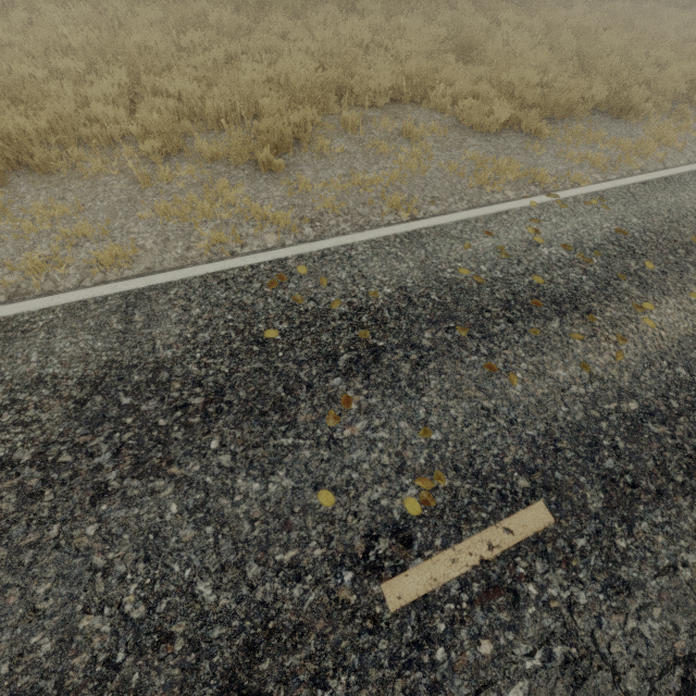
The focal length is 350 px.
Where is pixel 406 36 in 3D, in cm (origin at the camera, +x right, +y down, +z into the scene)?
(142, -761, 850)

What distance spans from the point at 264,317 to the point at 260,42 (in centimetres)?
769

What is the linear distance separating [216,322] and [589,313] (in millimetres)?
4256

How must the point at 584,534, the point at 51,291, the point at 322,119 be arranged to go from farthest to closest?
the point at 322,119 > the point at 51,291 > the point at 584,534

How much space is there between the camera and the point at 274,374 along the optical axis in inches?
131

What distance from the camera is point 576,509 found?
2.88 metres

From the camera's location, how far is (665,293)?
443 centimetres

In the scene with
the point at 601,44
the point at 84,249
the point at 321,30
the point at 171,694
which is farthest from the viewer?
the point at 601,44

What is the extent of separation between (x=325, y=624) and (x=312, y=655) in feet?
0.57

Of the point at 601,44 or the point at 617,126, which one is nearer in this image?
the point at 617,126

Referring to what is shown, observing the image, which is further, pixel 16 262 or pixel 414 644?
pixel 16 262

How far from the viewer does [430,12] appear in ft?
31.8

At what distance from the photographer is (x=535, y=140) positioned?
22.5 ft

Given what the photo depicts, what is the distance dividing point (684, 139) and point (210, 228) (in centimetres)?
950

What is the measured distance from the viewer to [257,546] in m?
2.53

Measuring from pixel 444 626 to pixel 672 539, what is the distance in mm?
2063

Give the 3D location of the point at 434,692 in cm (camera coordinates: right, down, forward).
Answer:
(55, 218, 220)

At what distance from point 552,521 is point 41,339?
4858 millimetres

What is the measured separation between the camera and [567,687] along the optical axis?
89.8 inches

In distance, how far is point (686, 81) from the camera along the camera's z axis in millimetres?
9133

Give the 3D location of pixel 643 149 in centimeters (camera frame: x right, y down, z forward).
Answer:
(602, -405, 709)

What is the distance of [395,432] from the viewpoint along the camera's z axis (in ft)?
10.2
